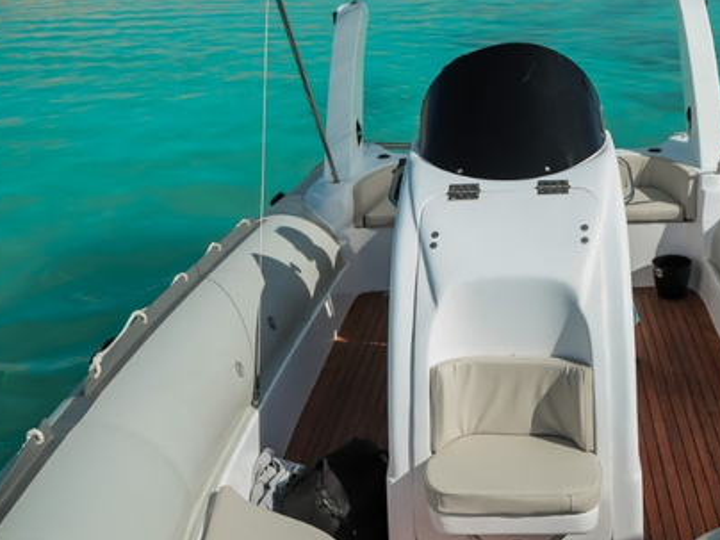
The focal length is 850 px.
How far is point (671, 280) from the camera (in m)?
4.26
